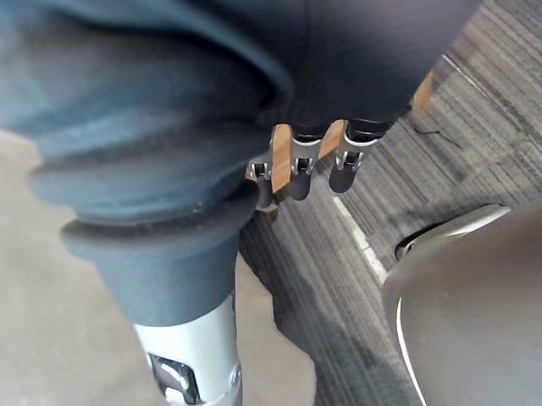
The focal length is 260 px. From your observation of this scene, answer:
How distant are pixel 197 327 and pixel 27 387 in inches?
8.16

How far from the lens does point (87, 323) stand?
22.6cm

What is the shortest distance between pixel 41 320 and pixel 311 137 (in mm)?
251

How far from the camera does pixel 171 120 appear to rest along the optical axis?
0.044m

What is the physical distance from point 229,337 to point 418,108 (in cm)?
62.6

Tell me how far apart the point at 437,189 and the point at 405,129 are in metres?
0.143

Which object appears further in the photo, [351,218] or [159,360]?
[351,218]

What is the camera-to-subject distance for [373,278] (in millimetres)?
548

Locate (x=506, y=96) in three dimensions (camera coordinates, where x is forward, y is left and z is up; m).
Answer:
(0.483, -0.460, 0.227)

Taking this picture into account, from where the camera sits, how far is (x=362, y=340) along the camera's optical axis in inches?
21.19

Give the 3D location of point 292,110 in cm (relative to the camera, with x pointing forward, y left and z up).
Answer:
(7.5, -0.8, 3.0)

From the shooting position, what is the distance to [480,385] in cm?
7.0

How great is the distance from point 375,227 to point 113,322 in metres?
0.502

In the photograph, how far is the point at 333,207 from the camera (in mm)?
604

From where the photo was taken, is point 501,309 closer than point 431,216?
Yes

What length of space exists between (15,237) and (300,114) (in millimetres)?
279

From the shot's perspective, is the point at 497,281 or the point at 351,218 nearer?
the point at 497,281

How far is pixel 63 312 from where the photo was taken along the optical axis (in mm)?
219

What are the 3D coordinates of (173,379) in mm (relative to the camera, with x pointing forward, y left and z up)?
(72, 26, -46)

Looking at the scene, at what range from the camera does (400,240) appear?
534 millimetres

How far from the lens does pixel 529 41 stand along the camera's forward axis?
0.473 meters
